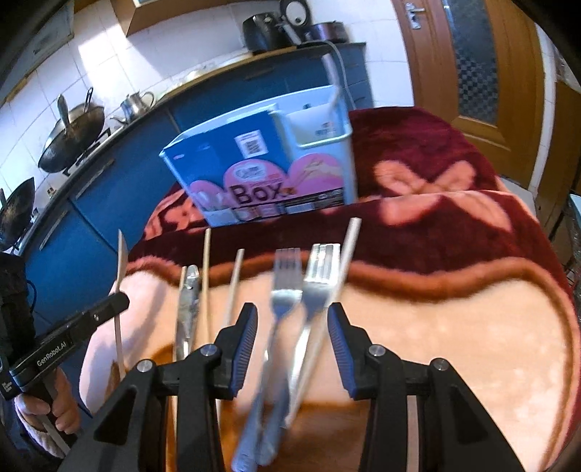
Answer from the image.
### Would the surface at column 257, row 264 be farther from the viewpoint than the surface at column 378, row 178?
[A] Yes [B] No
B

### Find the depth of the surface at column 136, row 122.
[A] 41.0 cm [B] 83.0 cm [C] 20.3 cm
A

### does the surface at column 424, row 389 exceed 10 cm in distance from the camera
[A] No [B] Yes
A

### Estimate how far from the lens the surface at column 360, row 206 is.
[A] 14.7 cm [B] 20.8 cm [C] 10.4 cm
B

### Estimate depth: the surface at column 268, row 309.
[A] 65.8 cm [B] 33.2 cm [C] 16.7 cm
C

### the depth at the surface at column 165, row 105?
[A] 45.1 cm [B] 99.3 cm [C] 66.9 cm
A

